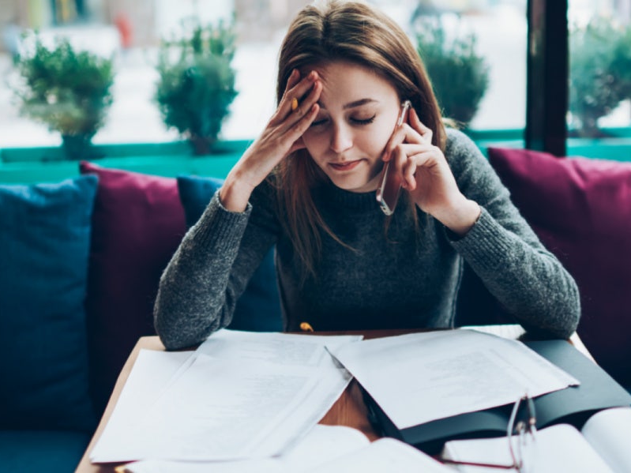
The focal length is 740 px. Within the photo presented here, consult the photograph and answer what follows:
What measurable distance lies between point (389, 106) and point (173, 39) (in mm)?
1043

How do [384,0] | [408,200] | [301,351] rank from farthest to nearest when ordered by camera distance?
[384,0] → [408,200] → [301,351]

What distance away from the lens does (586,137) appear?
7.19 ft

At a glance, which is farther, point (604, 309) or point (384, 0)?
point (384, 0)

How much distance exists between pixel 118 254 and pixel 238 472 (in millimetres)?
921

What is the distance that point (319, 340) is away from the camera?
45.6 inches

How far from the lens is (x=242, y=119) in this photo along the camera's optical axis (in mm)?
2196

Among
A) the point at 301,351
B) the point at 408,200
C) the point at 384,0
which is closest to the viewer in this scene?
the point at 301,351

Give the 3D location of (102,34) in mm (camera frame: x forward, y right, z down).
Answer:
(2108, -605, -574)

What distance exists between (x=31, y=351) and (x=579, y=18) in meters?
1.65

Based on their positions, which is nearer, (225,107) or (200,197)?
(200,197)

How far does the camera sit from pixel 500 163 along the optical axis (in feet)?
5.53

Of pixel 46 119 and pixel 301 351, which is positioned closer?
pixel 301 351

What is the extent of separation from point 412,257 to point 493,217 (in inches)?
7.0

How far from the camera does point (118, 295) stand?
5.29 feet

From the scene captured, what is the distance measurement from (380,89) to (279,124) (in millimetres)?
182

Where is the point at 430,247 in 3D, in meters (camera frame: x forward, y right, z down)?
(1.39, 0.22, 0.02)

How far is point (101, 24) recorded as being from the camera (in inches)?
83.1

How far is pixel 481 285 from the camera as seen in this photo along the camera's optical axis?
168cm

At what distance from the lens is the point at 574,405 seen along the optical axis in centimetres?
92

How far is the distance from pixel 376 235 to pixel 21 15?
132 centimetres

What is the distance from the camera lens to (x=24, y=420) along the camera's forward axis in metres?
1.55

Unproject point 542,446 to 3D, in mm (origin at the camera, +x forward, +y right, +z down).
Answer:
(815, 249, 231)
